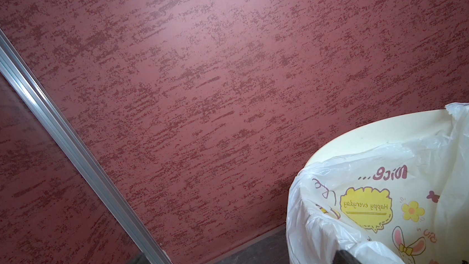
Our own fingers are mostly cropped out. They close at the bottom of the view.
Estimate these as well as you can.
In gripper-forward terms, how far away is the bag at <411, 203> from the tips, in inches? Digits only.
7.3
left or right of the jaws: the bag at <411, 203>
right
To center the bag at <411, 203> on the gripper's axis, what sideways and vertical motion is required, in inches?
11.4 right, 5.0 down
